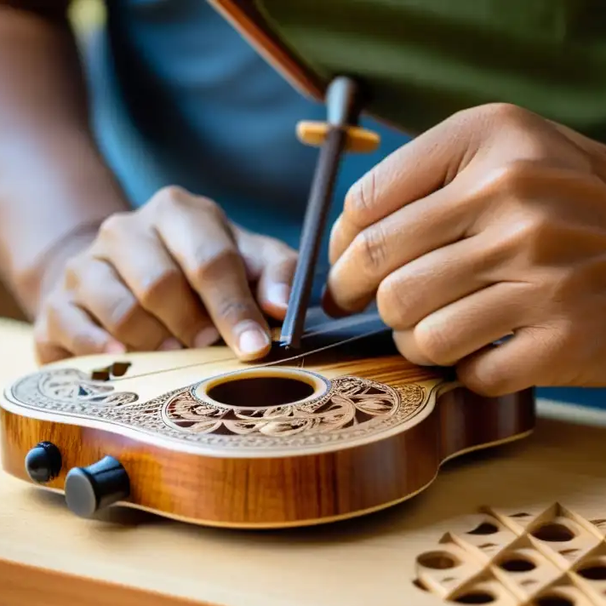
The camera sees the spot at (500, 90) at a depth of 0.72 m.
The carving tool sits 0.61 m from the camera.
In the real scene, the spot at (185, 328) and the carving tool at (322, 189) are separated by 0.08 m, point to point.
The depth at the ukulele is 0.49 m.
Along the camera's viewing axis, the spot at (185, 328) is 0.61 m out.
